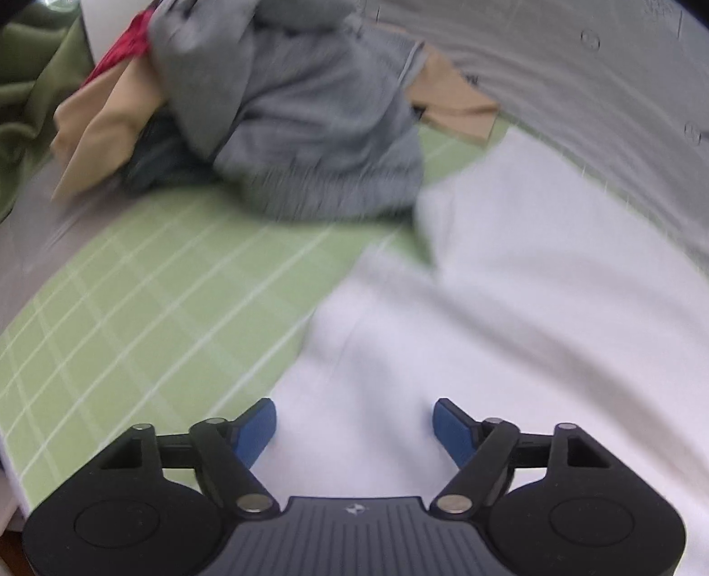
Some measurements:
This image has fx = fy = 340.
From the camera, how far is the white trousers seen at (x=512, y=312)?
21 cm
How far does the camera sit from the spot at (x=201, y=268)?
22 cm
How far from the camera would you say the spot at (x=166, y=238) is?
24 cm
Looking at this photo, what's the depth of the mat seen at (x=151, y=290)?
21 cm
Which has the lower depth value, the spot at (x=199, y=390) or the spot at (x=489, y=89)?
The spot at (x=199, y=390)
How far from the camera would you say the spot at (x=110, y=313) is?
19 cm
